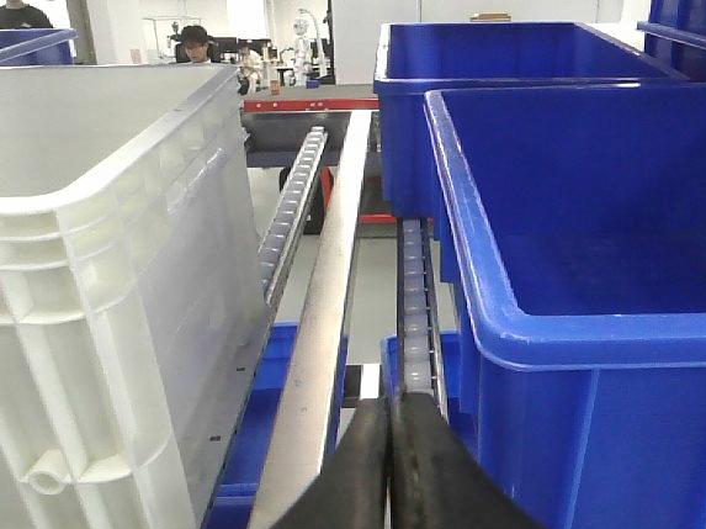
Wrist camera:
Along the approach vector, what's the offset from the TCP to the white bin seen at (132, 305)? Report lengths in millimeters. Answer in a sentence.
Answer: Counting only the direction the gripper points, the white bin seen at (132, 305) is ahead of the jaw tips by 144 mm.
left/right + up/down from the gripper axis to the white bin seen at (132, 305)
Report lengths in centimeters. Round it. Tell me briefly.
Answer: You'd move 11 cm left and 4 cm down.
